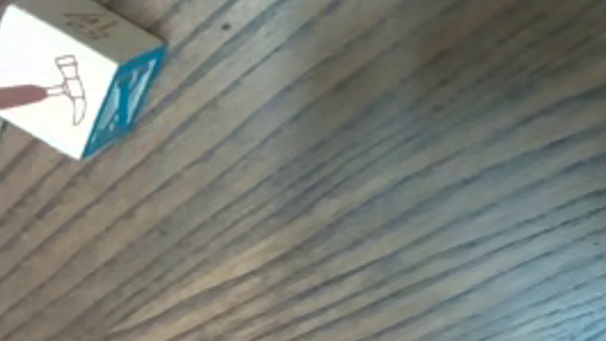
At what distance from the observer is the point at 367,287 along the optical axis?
22.3cm

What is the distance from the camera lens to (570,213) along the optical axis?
0.652ft

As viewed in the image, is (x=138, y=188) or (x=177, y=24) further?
(x=138, y=188)

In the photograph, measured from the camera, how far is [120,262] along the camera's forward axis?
241 millimetres

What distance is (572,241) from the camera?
201 mm

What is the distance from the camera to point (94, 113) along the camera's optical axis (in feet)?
0.625

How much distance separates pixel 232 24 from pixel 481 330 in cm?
11.5

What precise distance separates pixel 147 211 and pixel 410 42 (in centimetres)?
9.6

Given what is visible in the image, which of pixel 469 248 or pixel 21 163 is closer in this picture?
pixel 469 248

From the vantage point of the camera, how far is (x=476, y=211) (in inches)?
8.08

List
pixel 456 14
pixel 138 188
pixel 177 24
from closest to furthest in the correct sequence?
1. pixel 456 14
2. pixel 177 24
3. pixel 138 188

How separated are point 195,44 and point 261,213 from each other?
0.172 feet

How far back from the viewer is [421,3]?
0.189m

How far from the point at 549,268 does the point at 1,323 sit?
0.596ft

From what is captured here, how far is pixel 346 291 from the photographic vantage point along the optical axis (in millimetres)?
225

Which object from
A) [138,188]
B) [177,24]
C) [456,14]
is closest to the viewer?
[456,14]

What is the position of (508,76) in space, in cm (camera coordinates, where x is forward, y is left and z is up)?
(19.0, -5.4, 2.5)

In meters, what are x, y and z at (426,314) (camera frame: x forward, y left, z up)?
(0.221, -0.038, -0.043)

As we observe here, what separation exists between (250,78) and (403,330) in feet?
0.290

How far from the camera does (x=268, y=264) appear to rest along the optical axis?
22.8 cm

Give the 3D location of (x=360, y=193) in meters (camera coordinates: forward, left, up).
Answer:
(0.212, -0.017, -0.007)

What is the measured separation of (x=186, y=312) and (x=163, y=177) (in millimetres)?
46

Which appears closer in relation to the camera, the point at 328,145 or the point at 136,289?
the point at 328,145
